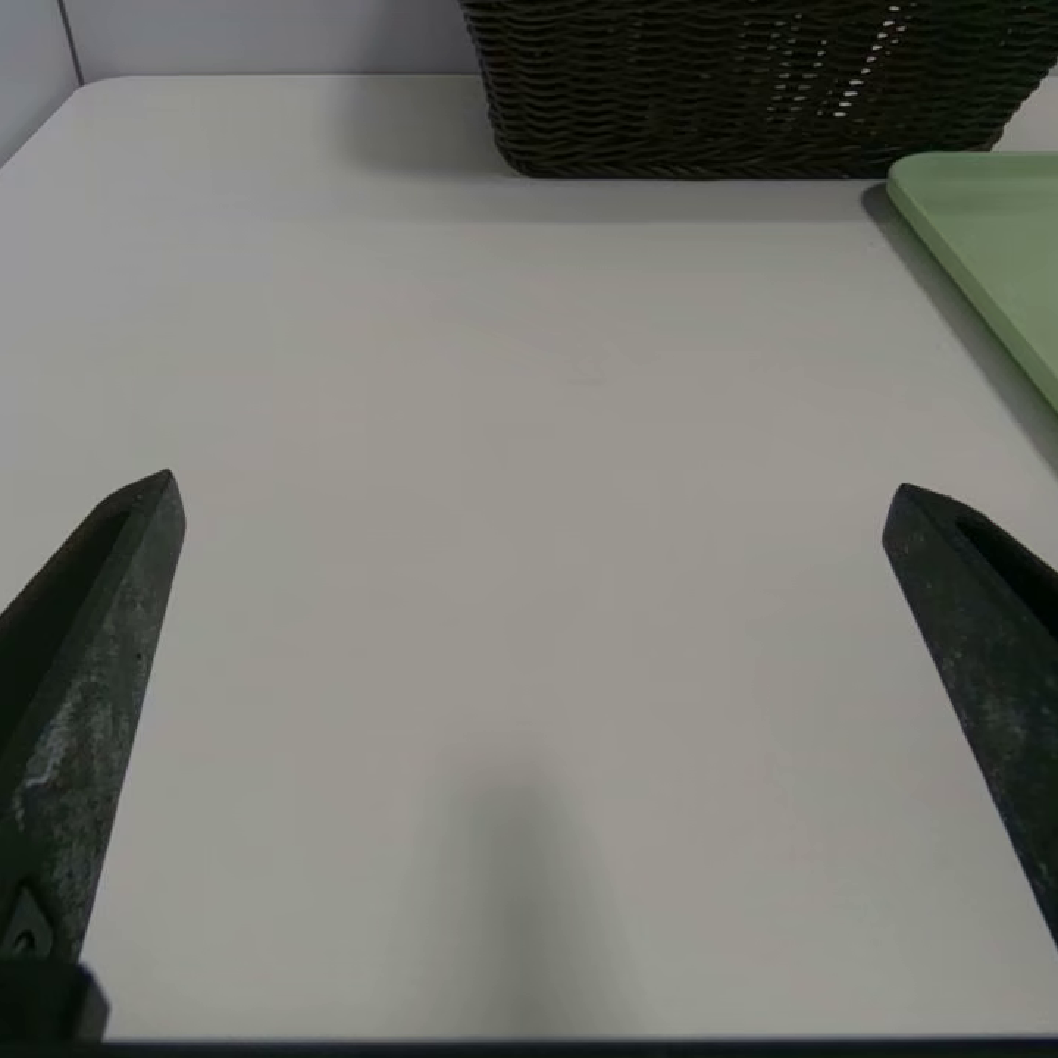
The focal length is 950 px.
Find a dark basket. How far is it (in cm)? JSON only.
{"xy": [692, 90], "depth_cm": 41.2}
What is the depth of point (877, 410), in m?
0.310
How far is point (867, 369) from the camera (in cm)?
32.9
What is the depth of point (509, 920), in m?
0.185
